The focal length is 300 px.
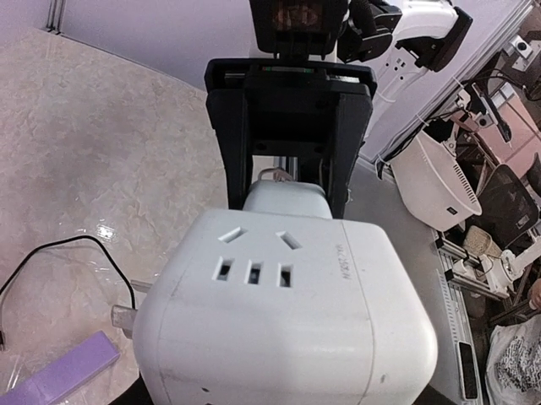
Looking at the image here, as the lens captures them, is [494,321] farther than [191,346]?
Yes

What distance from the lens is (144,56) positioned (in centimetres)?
66.4

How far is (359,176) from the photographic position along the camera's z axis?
0.78m

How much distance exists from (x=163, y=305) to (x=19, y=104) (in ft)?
1.85

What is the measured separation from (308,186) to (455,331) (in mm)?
716

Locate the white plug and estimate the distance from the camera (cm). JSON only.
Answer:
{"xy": [283, 200], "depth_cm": 13.6}

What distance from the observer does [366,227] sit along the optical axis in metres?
0.08

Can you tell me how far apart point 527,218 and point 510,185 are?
9.90 inches

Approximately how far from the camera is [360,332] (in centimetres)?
4.9

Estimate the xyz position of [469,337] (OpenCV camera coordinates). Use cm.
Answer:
(53.5, 36.2, 62.7)

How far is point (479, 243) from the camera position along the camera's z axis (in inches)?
55.70

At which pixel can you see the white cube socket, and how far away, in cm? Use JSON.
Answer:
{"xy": [287, 312], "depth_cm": 5.2}

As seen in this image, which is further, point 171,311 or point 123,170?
point 123,170

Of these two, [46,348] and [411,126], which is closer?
[46,348]

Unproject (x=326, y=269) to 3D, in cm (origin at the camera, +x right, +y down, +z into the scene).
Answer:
(1.2, 1.5, 6.4)

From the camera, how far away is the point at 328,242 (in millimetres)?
74

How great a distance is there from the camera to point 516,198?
1.42 metres

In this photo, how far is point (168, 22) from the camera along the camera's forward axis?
1.965 feet

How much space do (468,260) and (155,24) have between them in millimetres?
1154
